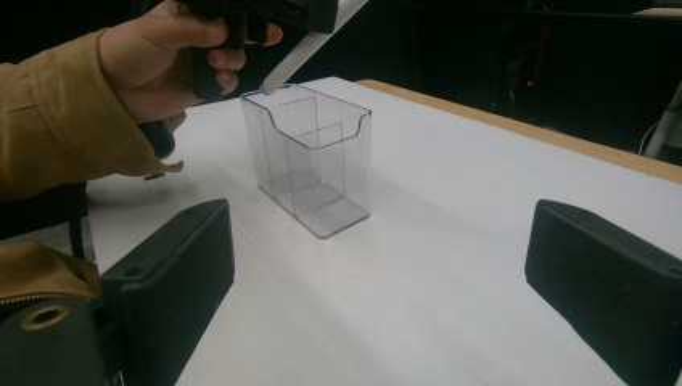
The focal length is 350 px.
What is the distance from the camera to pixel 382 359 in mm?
209

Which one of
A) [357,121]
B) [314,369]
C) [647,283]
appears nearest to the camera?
[647,283]

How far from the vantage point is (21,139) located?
28.0 cm

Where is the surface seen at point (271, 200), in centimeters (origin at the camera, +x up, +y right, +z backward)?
(-0.8, -7.2, -36.3)

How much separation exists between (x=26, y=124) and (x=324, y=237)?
0.256 meters

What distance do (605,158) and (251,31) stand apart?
46.9cm

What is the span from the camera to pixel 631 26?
95.8 centimetres

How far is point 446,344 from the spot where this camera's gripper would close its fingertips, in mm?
147

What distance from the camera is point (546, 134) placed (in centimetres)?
53.9

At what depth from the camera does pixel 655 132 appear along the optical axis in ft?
4.595

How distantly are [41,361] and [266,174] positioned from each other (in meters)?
0.310

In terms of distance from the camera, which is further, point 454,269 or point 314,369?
point 454,269

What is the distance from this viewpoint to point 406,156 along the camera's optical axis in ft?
1.460

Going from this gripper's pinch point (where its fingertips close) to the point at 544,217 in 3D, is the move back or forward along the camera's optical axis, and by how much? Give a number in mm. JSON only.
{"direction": "back", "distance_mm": 32}

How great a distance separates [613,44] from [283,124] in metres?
1.864

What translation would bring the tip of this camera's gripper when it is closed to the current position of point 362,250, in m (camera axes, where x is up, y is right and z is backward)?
(-0.042, 0.010, -0.183)

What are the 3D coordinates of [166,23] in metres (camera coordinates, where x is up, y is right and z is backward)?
(0.123, -0.126, -0.252)

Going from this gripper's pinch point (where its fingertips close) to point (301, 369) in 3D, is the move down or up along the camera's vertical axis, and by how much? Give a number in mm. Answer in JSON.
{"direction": "down", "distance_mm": 97}

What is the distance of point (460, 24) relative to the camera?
6.160 feet

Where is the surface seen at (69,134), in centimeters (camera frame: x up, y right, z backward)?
(4.8, -22.1, -28.3)

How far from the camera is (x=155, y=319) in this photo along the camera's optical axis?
0.054 meters

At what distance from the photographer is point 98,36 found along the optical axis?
274 mm

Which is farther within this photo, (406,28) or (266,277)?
(406,28)

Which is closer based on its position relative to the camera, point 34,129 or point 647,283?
point 647,283

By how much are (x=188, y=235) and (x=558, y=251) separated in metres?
0.077

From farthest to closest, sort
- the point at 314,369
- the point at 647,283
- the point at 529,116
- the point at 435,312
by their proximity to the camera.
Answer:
the point at 529,116 → the point at 435,312 → the point at 314,369 → the point at 647,283

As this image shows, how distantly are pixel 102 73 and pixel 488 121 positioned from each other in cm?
53.9
